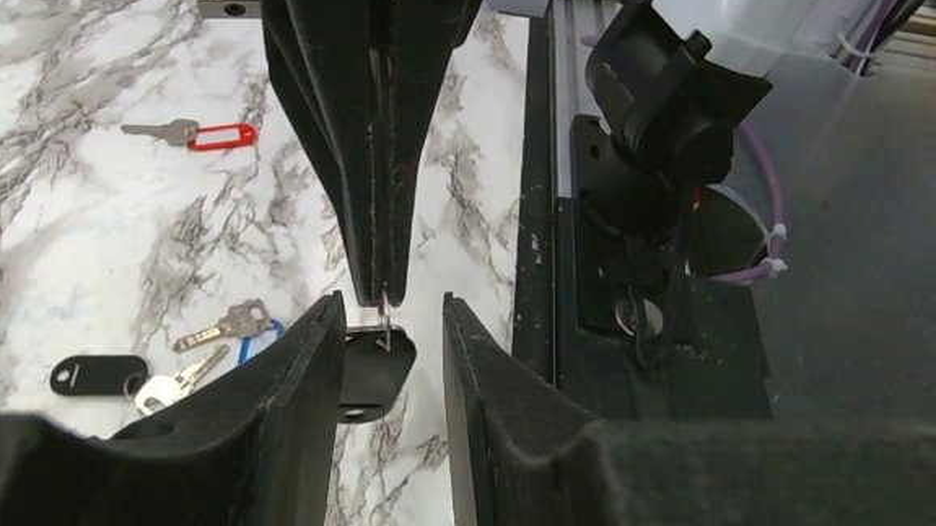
To narrow the gap between the red-tagged key located at [243, 135] and the black-tagged key located at [83, 373] by nudging only the black-tagged key located at [83, 373], which side of the black-tagged key located at [83, 373] do you touch, left or right, in the camera's view?
(A) left
(B) right
Answer: A
From the viewpoint of someone facing the lens, which side is the black-tagged key located at [83, 373] on when compared to the red-tagged key located at [243, 135], left or right?
(A) right
(B) left
Answer: A
If the image is revealed gradually from the bottom up, which of the black oval-tagged key located at [376, 368] or the red-tagged key located at [243, 135] appears first?
(A) the black oval-tagged key
(B) the red-tagged key
Answer: A
